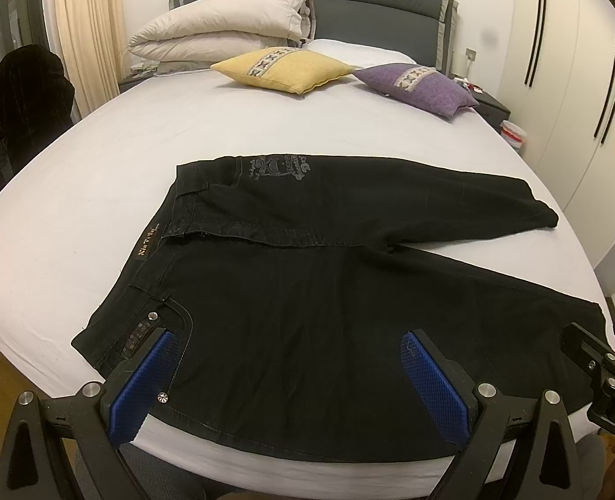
What is the distance between the camera and pixel (168, 296)? -> roughly 28.2 cm
I'd like to know which is nearer the camera: pixel (248, 37) or pixel (142, 228). -> pixel (142, 228)
If you measured straight from pixel (523, 263) to pixel (348, 171) with a ruler, what would you get? -> roughly 36.2 cm
